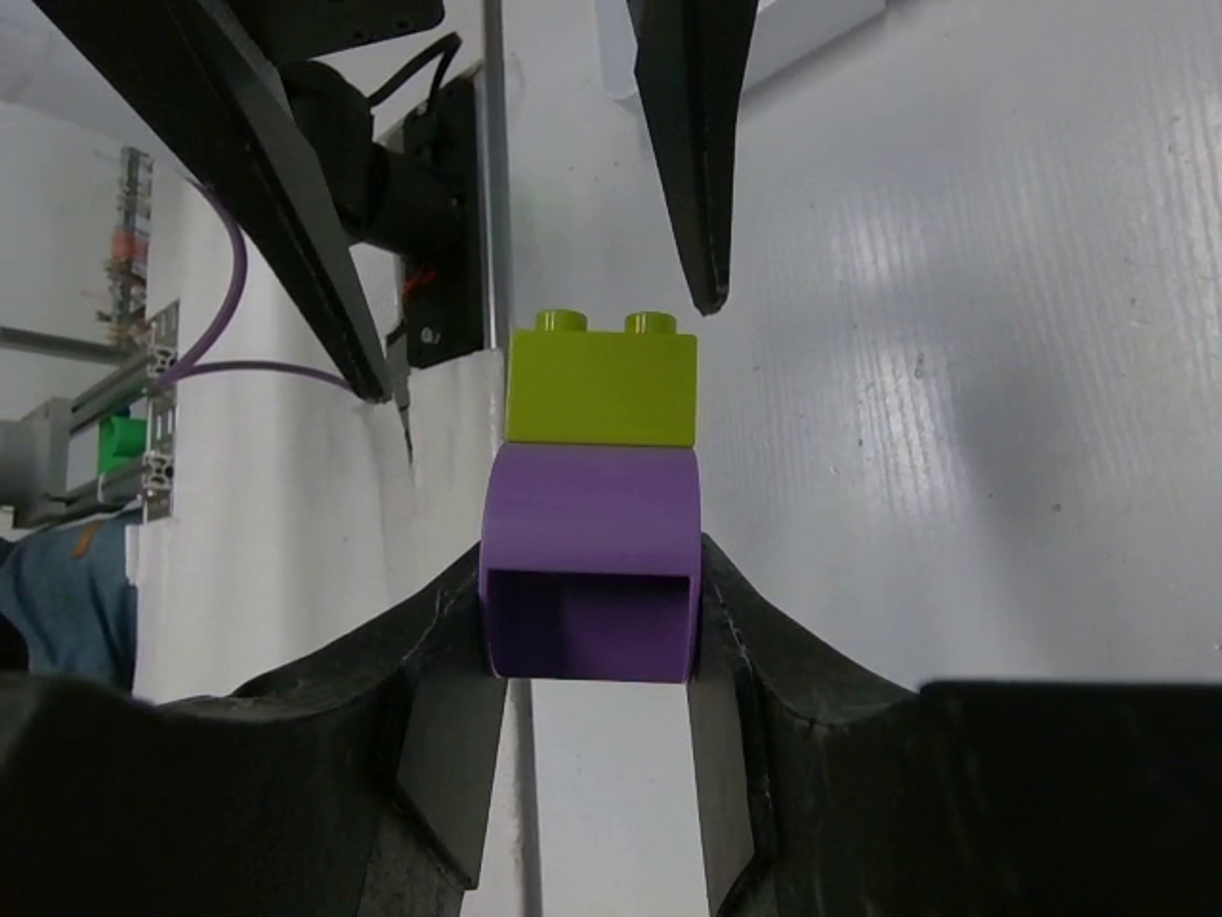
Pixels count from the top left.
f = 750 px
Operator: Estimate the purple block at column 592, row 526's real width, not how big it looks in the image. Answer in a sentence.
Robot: Side to side, the width of the purple block at column 592, row 526 is about 3.1 centimeters.
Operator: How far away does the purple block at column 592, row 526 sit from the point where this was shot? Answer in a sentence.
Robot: Looking through the camera, the purple block at column 592, row 526 is about 10.8 centimeters away.
